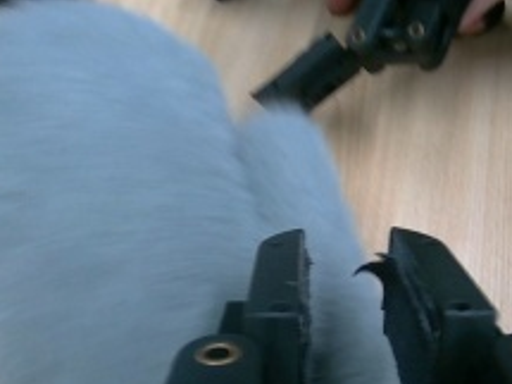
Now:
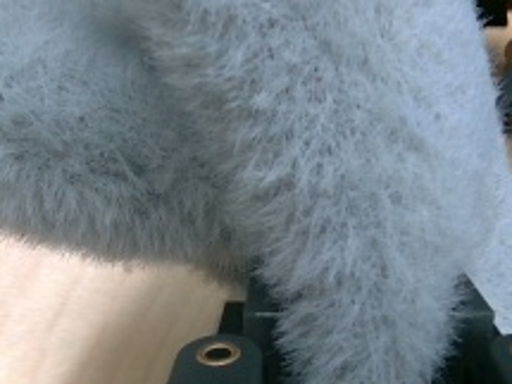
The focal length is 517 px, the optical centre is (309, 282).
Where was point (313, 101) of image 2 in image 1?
out of view
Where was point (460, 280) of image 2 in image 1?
moved
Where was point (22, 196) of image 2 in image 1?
out of view
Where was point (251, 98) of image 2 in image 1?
out of view
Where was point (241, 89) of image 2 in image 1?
out of view
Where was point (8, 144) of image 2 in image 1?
out of view
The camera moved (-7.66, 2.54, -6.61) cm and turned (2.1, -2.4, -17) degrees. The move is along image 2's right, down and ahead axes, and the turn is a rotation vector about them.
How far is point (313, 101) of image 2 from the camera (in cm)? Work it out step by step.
In image 1: out of view, so can't triangulate
Depth ≈ 8.3 cm
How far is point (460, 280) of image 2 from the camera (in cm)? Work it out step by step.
In image 1: it moved, so can't triangulate
Depth ≈ 9.3 cm
